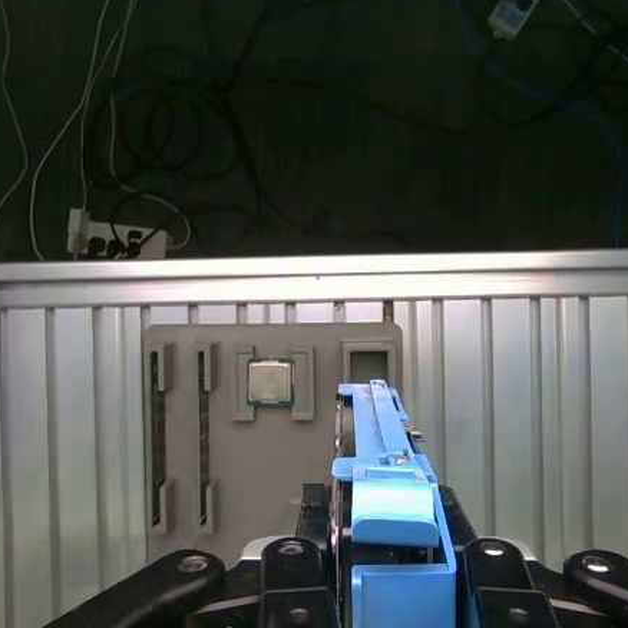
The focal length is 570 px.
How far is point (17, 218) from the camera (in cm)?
129.8
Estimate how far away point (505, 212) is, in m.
1.294
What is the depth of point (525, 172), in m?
1.293
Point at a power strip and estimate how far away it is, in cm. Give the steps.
Location: (91, 240)
Opposite edges: (67, 230), (167, 250)
Size in pixels = sqrt((167 - 67)^2 + (250 - 230)^2) = 102 px
Real size ≈ 22.8 cm
Distance = focal length * real size / size in pixels = 570 * 22.8 / 102 = 127.4 cm
